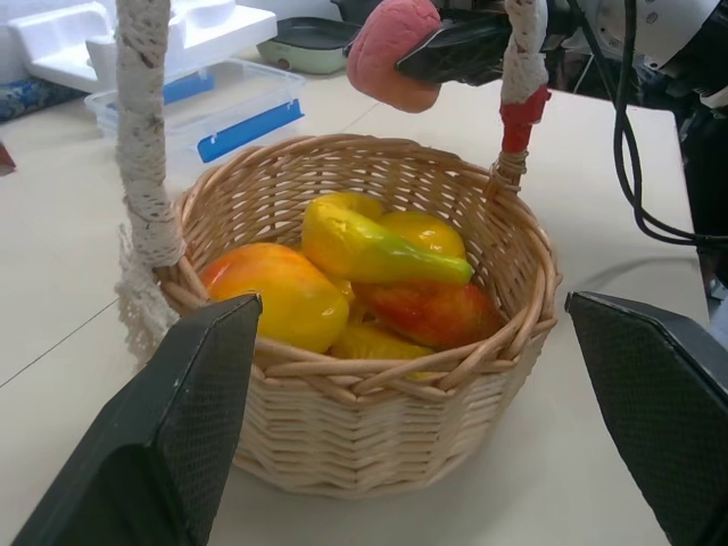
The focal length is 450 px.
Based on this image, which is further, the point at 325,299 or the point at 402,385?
the point at 325,299

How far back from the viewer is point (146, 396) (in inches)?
2.44

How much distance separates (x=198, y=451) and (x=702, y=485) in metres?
0.073

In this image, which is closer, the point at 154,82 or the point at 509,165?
the point at 154,82

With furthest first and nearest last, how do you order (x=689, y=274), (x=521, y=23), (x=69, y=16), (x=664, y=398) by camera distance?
(x=69, y=16) > (x=689, y=274) > (x=521, y=23) > (x=664, y=398)

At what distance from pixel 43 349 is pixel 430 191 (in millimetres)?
266

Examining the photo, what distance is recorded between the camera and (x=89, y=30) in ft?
1.960

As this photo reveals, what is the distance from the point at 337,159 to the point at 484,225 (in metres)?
0.106

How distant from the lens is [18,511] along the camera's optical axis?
213mm

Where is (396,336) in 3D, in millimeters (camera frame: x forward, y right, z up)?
(247, 18, -34)

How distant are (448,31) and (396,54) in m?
0.032

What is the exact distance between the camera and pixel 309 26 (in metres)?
0.734

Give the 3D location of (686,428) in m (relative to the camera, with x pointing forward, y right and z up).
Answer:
(0.065, 0.047, -0.023)

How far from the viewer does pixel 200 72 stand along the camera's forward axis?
57.0cm

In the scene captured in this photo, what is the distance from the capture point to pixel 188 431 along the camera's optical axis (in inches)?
2.51

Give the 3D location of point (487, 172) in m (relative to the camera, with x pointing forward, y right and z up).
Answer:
(0.254, 0.070, 0.058)

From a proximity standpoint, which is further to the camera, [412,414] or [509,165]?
[509,165]

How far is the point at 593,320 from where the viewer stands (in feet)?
0.302

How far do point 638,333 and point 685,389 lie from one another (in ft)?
0.044

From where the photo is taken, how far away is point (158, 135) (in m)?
0.140

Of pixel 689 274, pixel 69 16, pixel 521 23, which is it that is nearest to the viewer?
pixel 521 23

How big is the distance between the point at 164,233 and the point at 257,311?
78 millimetres

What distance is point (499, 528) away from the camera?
21.4 cm
